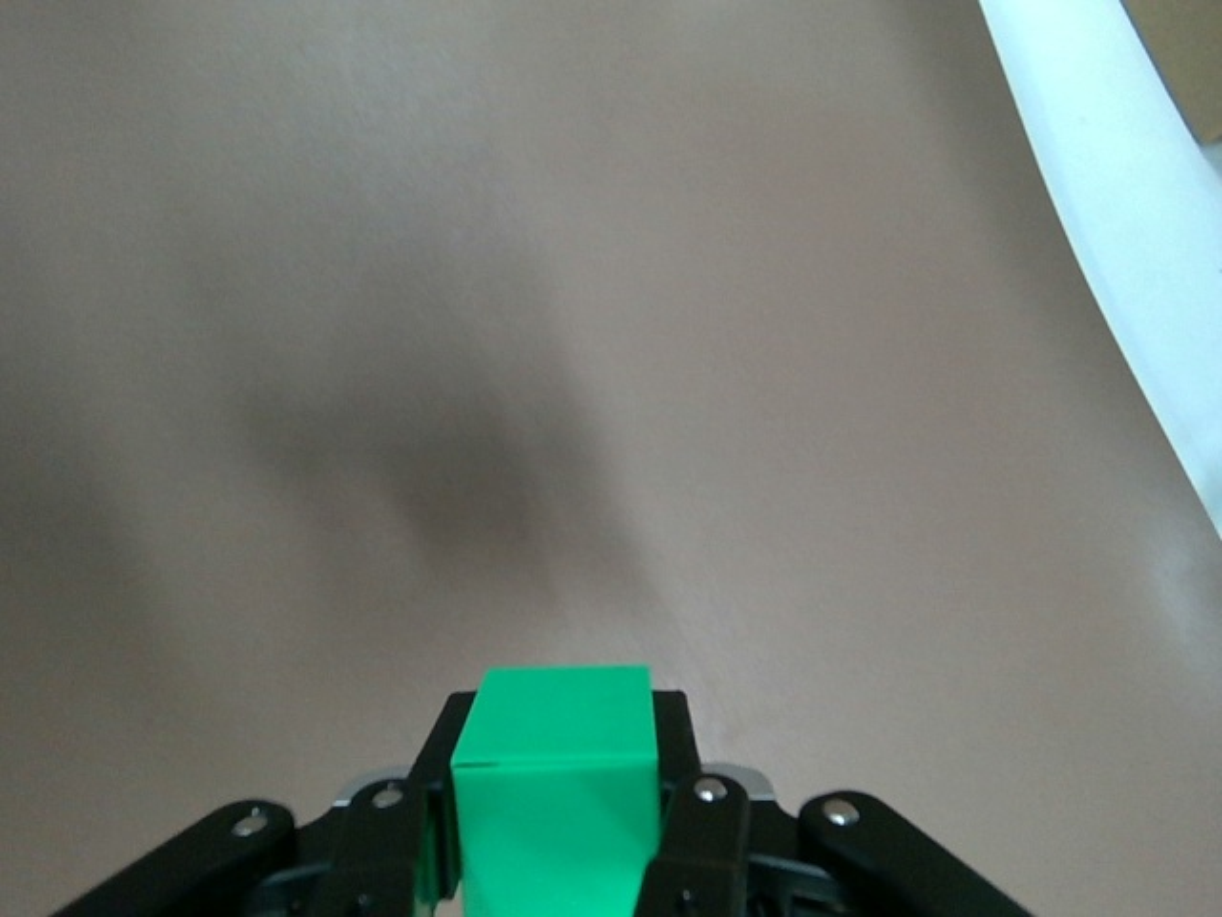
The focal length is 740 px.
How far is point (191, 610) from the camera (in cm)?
26.4
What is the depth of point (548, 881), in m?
0.119
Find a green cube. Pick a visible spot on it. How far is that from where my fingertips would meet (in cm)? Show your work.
Where the fingertips would meet: pixel (567, 730), depth ≈ 16.4 cm
Green cube: pixel (554, 765), depth ≈ 11.7 cm
Ahead = object depth − fingertip depth = 11.7 − 16.4 = -4.7 cm
Right of the fingertips ≈ 0.1 cm
Down from the fingertips ≈ -1.2 cm
Distance = √(ahead² + right² + down²) = √((-4.7)² + 0.1² + (-1.2)²) = 4.9 cm
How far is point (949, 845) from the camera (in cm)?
27.8
